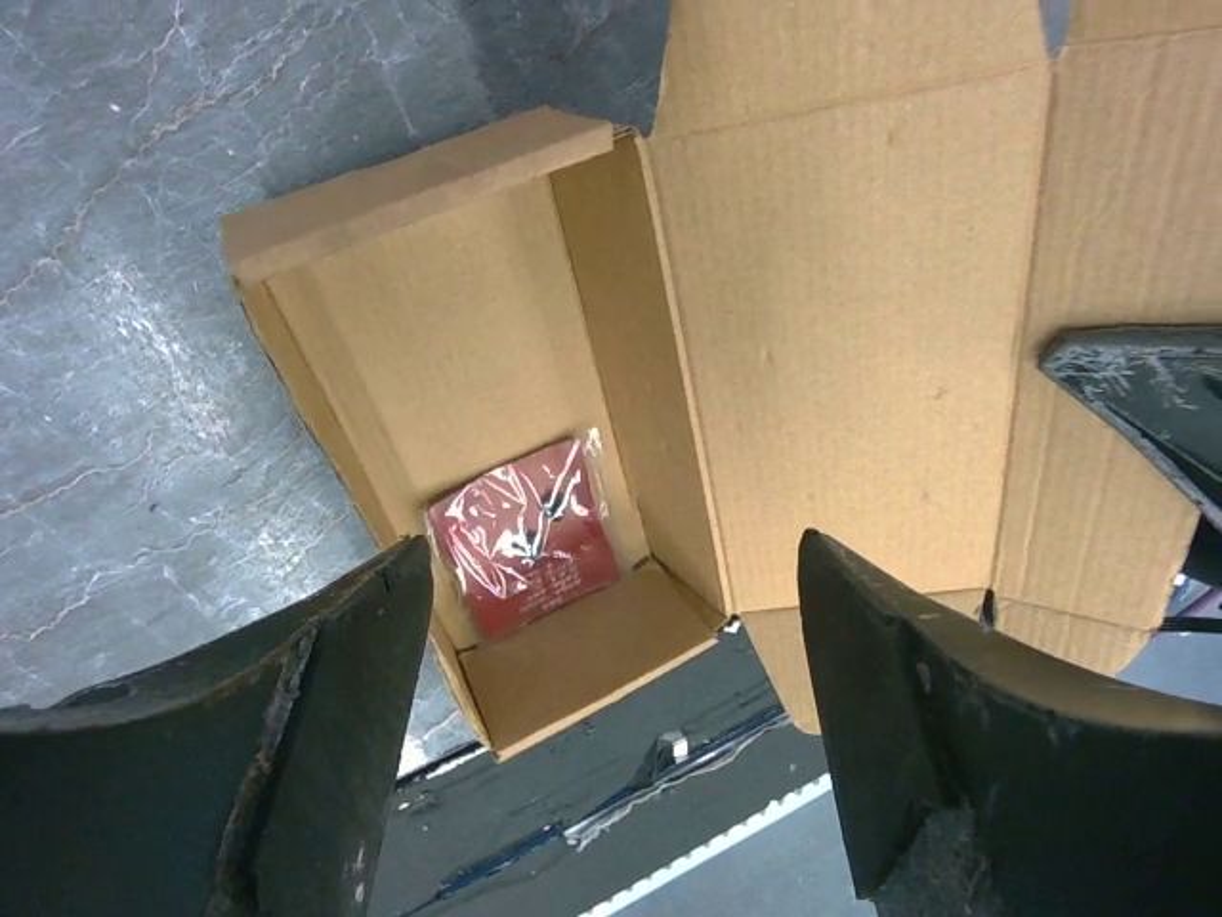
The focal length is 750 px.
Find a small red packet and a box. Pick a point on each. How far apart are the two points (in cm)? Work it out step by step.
Small red packet: pixel (520, 533), depth ≈ 28.2 cm
Box: pixel (795, 297), depth ≈ 19.9 cm
Offset across the image ≈ 11.0 cm
Depth offset = 28.2 - 19.9 = 8.3 cm
Distance = √(offset across the image² + depth offset²) = √(11.0² + 8.3²) = 13.8 cm
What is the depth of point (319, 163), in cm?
22.6
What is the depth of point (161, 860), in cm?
6.4
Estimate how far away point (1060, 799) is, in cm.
6.1
